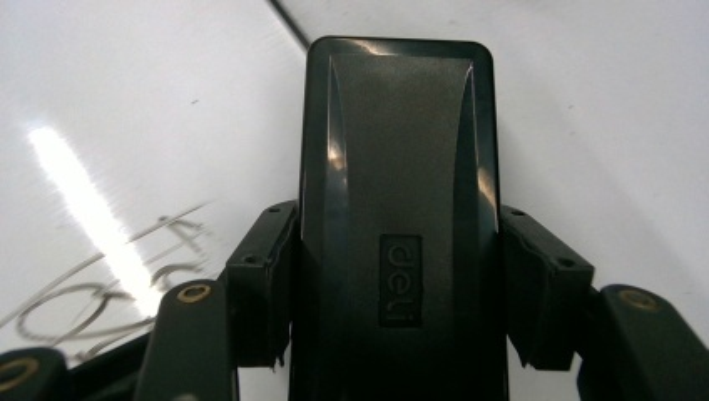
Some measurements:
Q1. I'd like the distance from the camera to the point at (669, 279).
A1. 5.0 inches

Q2. In this image, which is closer: the point at (544, 171) or the point at (540, 351)?
A2. The point at (540, 351)

Q3. what depth is the point at (522, 196) at
A3. 5.0 inches

Q4. What's the range from the camera to the point at (265, 52)?
A4. 4.9 inches

